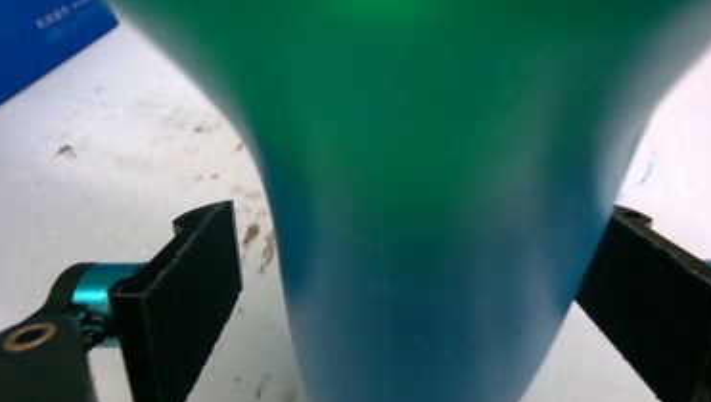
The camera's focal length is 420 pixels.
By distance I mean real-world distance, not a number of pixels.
Question: Measure the straight-line distance from the spot at pixel (110, 102) to the spot at pixel (129, 205). No need to be exact. Reply in plain English.
Answer: Approximately 97 mm.

Question: Report the depth value at the spot at pixel (31, 131). No need to be exact. Reply in plain English.
Answer: Roughly 245 mm.

Question: Please give distance of the spot at pixel (62, 113) from the spot at pixel (708, 234). No need to be exact. Reply in plain English.
Answer: Approximately 340 mm.

Question: So which is further, the spot at pixel (129, 205) or the spot at pixel (110, 102)? Reply in plain English.
Answer: I'd go with the spot at pixel (110, 102).

Question: Depth estimate for the spot at pixel (708, 234), please. No need to be exact. Reply in plain English.
Answer: Approximately 164 mm.

